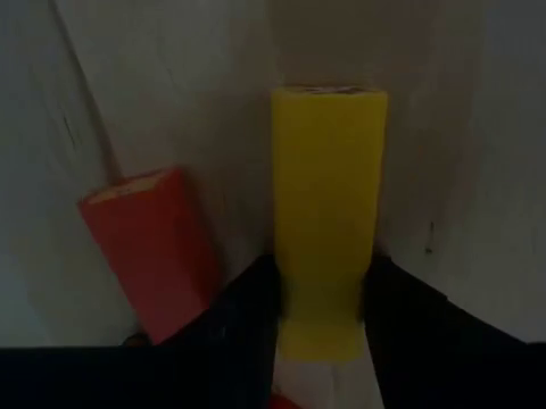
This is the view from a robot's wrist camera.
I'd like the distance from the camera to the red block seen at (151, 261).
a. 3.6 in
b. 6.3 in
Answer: a
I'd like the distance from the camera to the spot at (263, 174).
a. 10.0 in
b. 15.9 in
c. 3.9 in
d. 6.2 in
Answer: c
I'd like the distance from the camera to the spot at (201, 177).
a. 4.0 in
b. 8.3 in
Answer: a
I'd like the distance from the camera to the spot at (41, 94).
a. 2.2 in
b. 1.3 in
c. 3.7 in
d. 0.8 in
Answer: c
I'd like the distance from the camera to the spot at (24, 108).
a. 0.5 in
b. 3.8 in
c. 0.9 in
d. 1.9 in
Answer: b
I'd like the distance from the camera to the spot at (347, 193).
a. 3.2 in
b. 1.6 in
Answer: a
